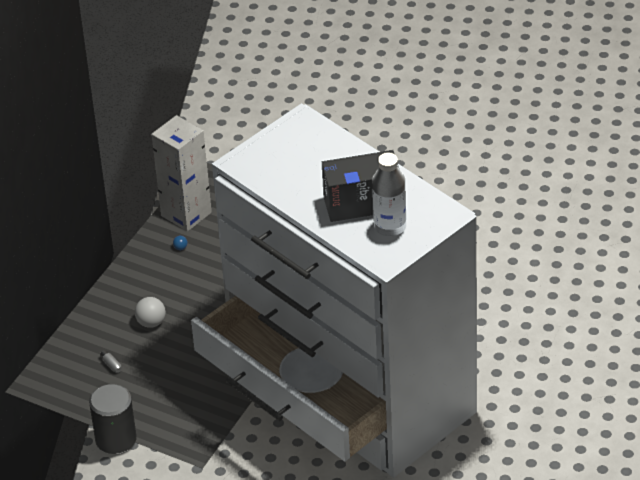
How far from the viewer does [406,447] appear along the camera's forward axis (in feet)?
14.685

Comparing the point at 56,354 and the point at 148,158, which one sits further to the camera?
the point at 148,158

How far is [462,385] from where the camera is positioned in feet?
14.802

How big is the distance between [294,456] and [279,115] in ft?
2.999

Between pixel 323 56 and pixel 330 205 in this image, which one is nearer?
pixel 330 205

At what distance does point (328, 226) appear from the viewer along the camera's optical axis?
4261 millimetres

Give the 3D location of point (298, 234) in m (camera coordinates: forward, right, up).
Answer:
(4.271, -0.036, 0.009)

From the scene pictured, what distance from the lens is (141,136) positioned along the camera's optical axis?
6.563 m

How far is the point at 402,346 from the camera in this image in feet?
14.098

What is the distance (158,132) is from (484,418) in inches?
32.92

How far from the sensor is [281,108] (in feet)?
17.113

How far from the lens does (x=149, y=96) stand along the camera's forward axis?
6675 millimetres

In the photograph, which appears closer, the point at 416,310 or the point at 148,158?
the point at 416,310

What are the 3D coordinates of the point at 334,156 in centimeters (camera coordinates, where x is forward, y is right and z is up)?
(438.5, 2.5, 14.2)

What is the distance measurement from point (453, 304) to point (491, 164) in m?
0.771

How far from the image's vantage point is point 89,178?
19.509 feet

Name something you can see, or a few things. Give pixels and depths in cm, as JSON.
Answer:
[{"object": "ball", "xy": [150, 312], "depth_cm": 474.5}, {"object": "bowl", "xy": [308, 372], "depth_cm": 453.1}]

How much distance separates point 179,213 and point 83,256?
1.041 metres
